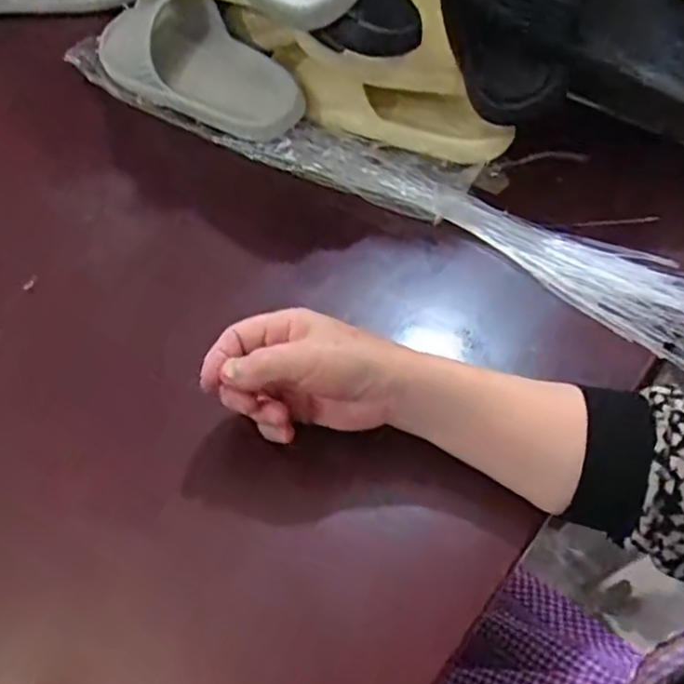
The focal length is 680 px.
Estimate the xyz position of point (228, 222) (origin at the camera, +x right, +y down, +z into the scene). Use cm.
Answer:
(-10.4, -10.9, 62.4)

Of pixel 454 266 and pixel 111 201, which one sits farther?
pixel 111 201

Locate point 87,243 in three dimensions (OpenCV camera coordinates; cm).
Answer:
(-24.1, -9.3, 64.6)

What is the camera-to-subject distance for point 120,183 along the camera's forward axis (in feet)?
2.110

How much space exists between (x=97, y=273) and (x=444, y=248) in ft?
1.082

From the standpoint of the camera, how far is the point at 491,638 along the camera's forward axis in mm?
607

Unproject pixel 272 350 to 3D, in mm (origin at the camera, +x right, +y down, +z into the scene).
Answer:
(-41, 5, 405)

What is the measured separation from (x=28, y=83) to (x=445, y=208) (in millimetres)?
449

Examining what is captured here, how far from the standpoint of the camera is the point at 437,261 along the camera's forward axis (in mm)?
567

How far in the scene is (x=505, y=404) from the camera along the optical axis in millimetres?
414

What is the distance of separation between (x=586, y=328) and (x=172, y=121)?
1.423 ft

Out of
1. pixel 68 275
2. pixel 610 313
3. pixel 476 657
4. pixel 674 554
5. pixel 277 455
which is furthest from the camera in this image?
pixel 68 275

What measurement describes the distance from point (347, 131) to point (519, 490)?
0.392 m

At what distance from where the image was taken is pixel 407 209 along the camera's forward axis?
0.591 meters

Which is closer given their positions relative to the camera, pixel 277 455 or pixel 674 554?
pixel 674 554

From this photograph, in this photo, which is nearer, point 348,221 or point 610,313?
point 610,313

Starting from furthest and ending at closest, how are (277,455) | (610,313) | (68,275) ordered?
(68,275) > (610,313) > (277,455)

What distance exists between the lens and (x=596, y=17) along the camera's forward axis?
545mm

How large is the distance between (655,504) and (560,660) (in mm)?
253

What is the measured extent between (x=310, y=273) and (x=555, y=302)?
209 mm

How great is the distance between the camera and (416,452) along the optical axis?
1.442 ft

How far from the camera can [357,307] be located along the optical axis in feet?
1.982

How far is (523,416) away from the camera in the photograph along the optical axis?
41.1cm
